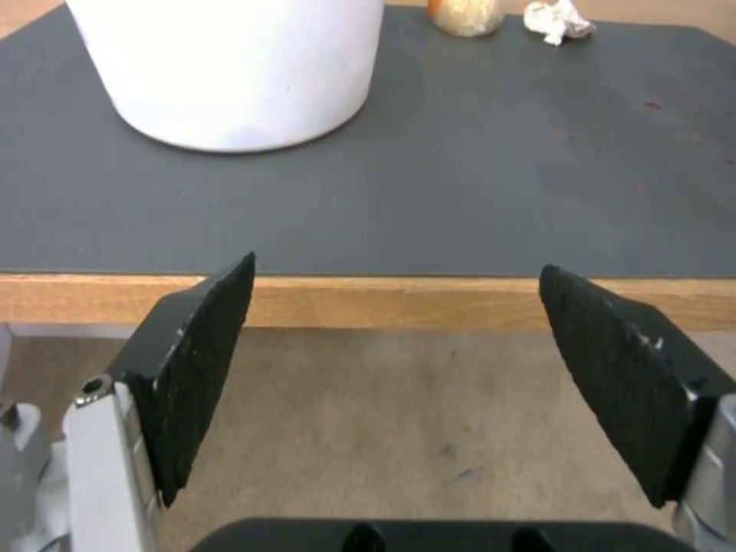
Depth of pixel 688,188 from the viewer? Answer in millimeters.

Roughly 239 mm from the viewpoint.

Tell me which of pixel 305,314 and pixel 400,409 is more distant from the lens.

I think pixel 400,409.

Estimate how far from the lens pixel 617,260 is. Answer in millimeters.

Estimated at 191 mm.

